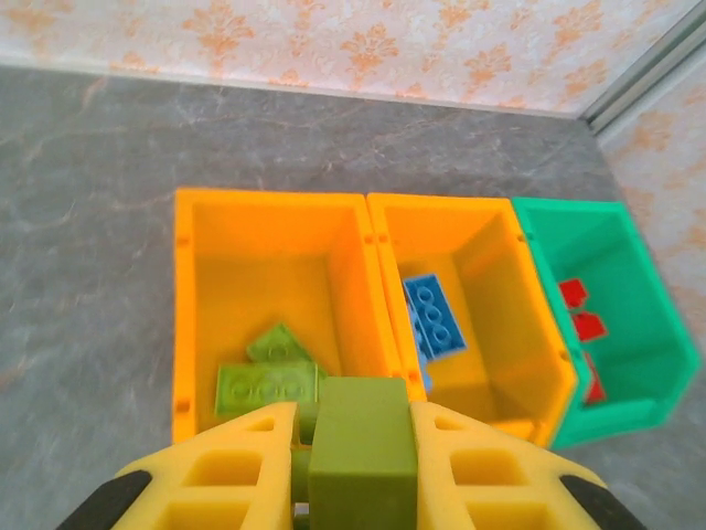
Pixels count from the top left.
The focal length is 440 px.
measured depth of the green bricks at (267, 387)	0.277 meters.
nearest pick (the clamped lime brick at (363, 469), pixel (193, 310))	The clamped lime brick at (363, 469).
nearer of pixel (553, 311) and pixel (677, 434)	Pixel (553, 311).
pixel (488, 388) depth estimate	0.344 meters.
distance from the clamped lime brick at (363, 469) to the green bricks at (267, 387)	0.224 meters.
